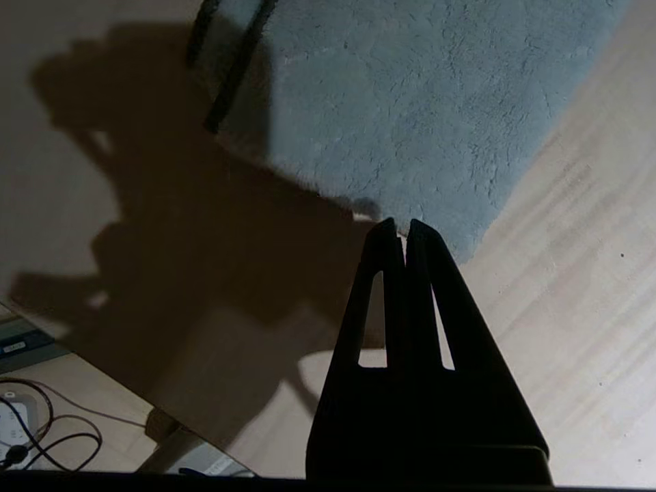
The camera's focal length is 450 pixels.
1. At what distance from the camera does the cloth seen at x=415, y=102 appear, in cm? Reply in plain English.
Maybe 14.7 cm.
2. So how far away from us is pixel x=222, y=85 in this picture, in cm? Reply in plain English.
Close to 14.6 cm.
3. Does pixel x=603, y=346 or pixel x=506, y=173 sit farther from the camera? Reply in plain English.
That would be pixel x=603, y=346.
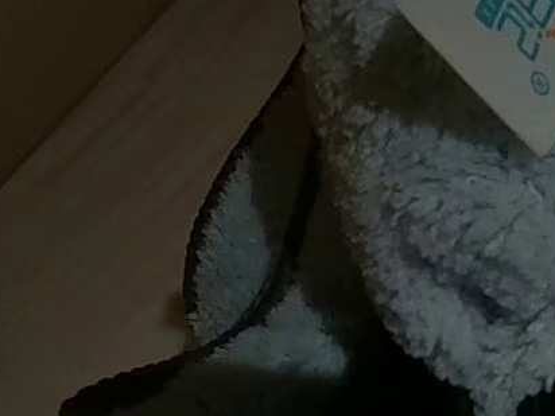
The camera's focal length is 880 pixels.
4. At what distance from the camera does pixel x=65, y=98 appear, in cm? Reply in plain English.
Maybe 39.4 cm.
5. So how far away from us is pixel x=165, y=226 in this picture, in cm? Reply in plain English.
Close to 38.0 cm.
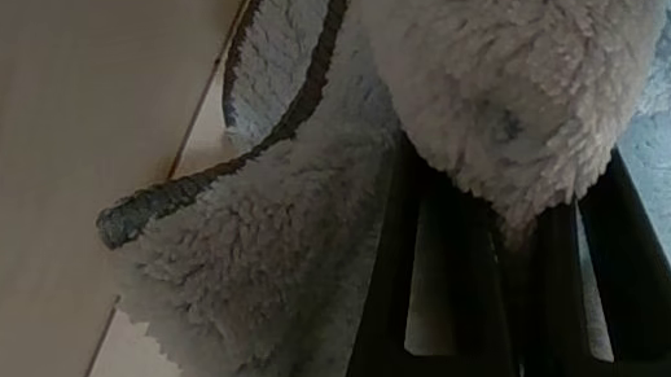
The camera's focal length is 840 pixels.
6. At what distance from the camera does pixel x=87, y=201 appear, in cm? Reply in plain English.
Maybe 18.4 cm.
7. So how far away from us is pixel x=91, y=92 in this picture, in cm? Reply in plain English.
Close to 16.6 cm.
